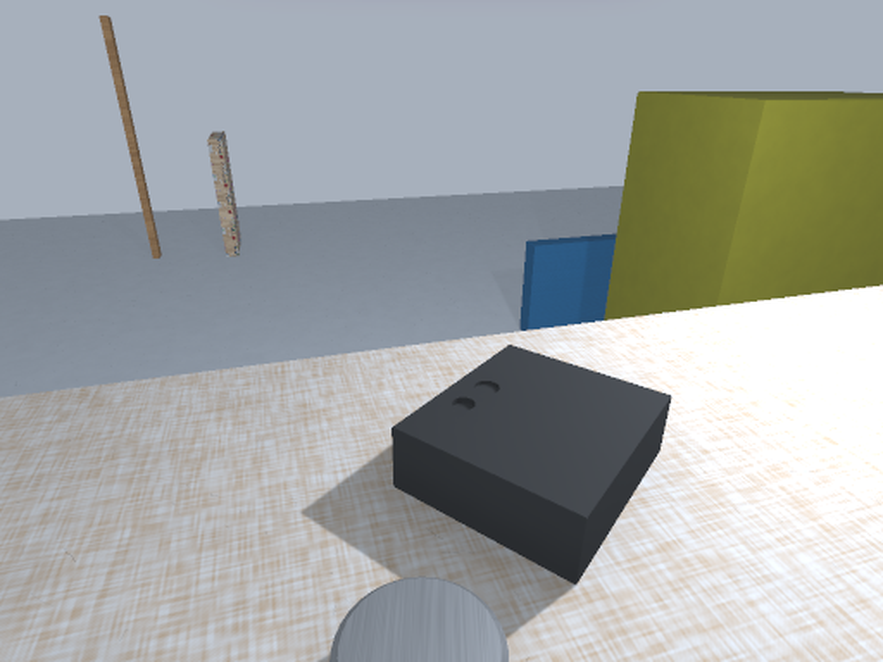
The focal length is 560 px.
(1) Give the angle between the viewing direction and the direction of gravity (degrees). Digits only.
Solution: 65
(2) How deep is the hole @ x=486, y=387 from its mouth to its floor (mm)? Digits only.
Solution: 3
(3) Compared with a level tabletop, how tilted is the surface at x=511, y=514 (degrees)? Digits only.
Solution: 90
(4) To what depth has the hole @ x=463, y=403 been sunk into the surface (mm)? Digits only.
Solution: 5
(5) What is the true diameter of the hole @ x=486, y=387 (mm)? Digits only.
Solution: 21
